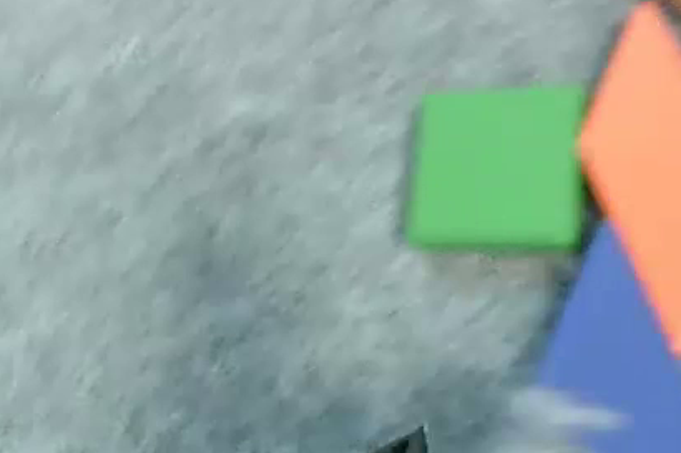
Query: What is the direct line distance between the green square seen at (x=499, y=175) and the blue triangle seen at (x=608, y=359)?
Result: 46 mm
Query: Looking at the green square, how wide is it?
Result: 35 mm
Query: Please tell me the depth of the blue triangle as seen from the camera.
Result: 140 mm
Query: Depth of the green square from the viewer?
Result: 156 mm
